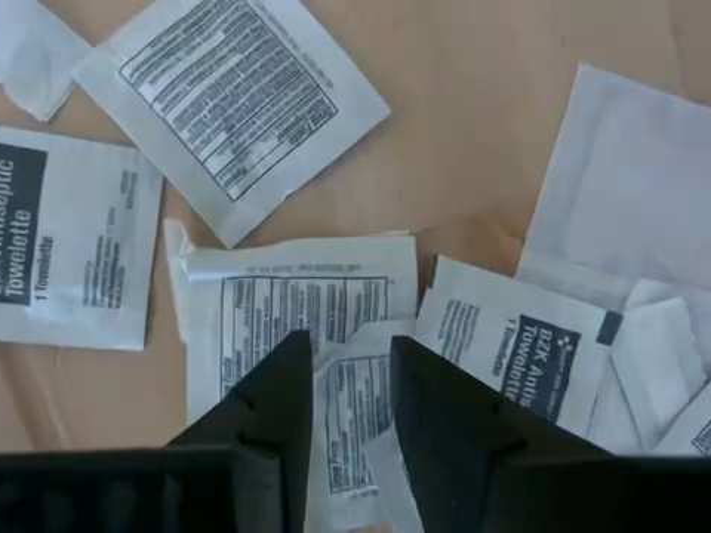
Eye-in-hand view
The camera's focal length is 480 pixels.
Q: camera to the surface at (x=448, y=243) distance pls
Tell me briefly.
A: Roughly 5.0 in.
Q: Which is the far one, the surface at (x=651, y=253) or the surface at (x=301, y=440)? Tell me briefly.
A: Farther: the surface at (x=651, y=253)
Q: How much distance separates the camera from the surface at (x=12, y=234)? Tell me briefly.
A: Its depth is about 4.1 in.
